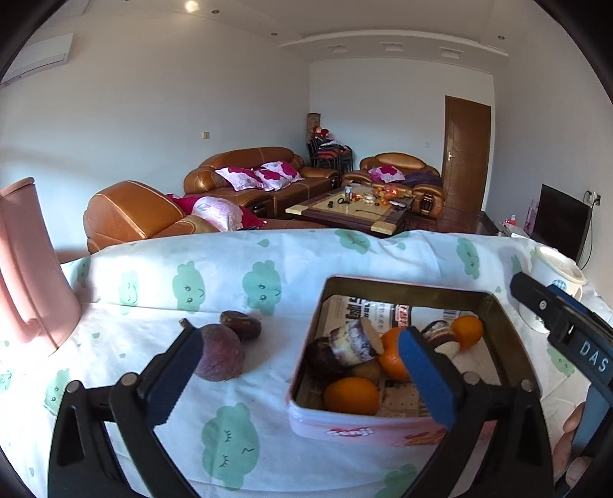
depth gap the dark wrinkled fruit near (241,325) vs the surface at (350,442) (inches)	3.2
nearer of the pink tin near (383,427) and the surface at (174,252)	pink tin near (383,427)
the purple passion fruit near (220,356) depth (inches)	6.3
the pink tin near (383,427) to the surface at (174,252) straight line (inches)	11.2
